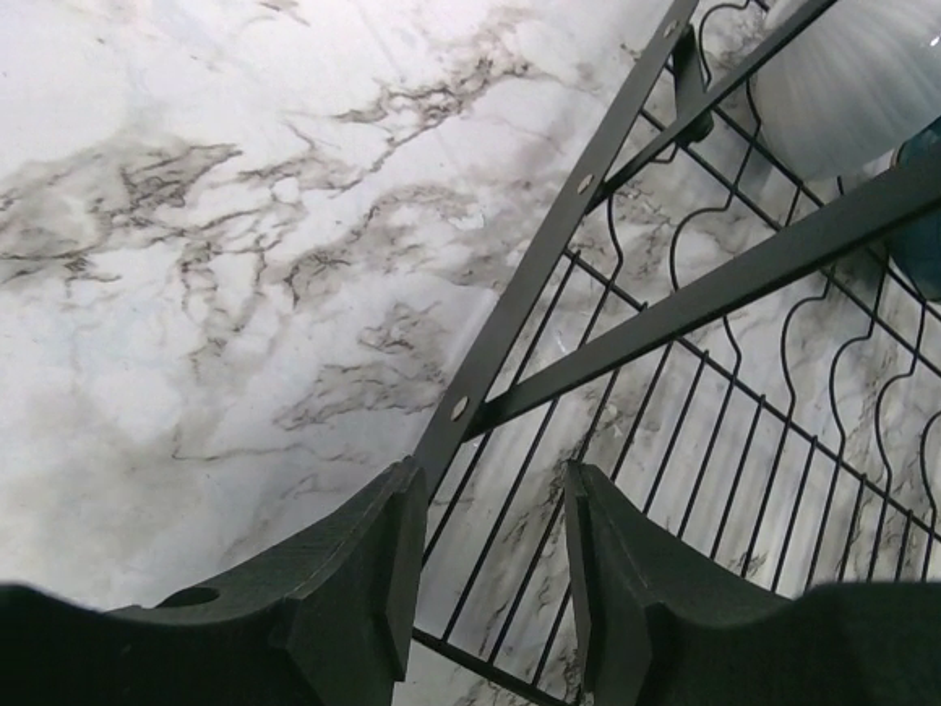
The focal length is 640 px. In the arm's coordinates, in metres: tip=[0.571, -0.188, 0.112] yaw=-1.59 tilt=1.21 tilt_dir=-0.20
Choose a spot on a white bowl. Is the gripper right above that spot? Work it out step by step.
White bowl: at (878, 68)
Where the gripper would land: (399, 516)
Error right in the image ≈ 0.168 m
Error up in the image ≈ 0.182 m
Image right, in the arm's axes = (cos(yaw), sin(yaw)) = (cos(-1.59), sin(-1.59)) = (-0.019, -1.000)
Image up, in the arm's axes = (-sin(yaw), cos(yaw)) = (1.000, -0.019)
Move = error right × image right + error up × image up = 0.168 × (-0.019, -1.000) + 0.182 × (1.000, -0.019) = (0.179, -0.171) m
Target = tip + move = (0.571, -0.188) + (0.179, -0.171) = (0.750, -0.359) m
Length of the move = √(0.179² + (-0.171)²) = 0.248 m
Lined up (within 0.02 m)? 0.248 ≥ 0.02, so no
